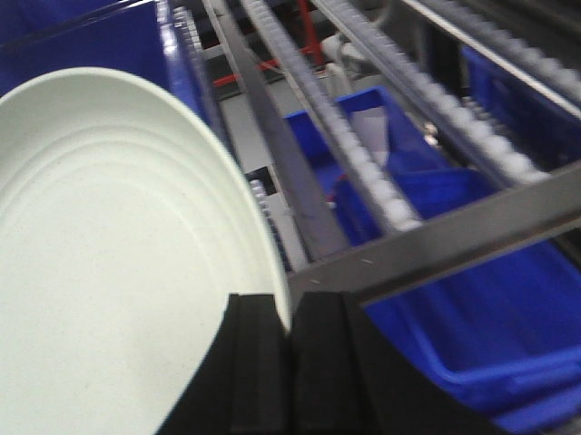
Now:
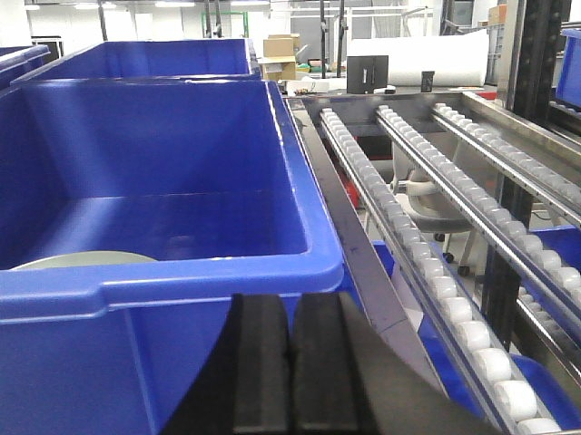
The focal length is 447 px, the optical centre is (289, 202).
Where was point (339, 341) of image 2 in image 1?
on the gripper
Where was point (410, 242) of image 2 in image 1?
[323, 109]
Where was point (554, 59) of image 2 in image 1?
out of view
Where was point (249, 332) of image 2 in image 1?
on the gripper
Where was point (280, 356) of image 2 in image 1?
on the gripper
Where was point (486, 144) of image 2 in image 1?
out of view
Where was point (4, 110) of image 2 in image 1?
out of view
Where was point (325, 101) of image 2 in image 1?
out of view
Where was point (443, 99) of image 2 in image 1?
out of view
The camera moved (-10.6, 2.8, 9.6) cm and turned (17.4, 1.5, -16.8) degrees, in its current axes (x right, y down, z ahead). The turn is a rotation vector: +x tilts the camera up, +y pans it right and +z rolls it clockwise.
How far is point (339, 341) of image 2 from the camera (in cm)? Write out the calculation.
In image 1: it moves with the camera, so can't triangulate
Depth ≈ 8.9 cm
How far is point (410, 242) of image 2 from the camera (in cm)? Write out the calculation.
In image 1: (323, 109)
Lens distortion: small
Corrected for the turn = (323, 109) rotated by (-17.4, -1.5, 16.8) degrees = (316, 256)
Shift in x = 316 - 410 = -94 px
Pixels from centre = 316 - 289 = 27 px
Depth = (focal length · move right - pixels from centre · move ahead) / shift = (447 · (-10.6) - 27 · 9.6) / (-94) = (-4738.2 - 259.2) / (-94) = -4997.4 / (-94) = 53.2 cm
